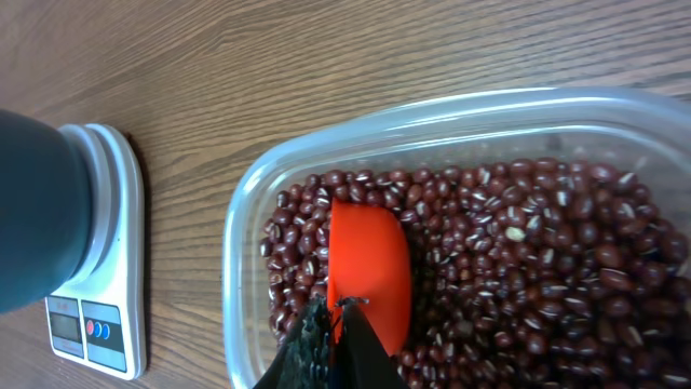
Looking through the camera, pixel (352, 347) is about seven centimetres away.
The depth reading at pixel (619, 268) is ten centimetres.
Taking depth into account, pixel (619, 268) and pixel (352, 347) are eight centimetres apart.
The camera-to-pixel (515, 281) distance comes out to twelve centimetres.
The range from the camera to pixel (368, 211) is fourteen centimetres.
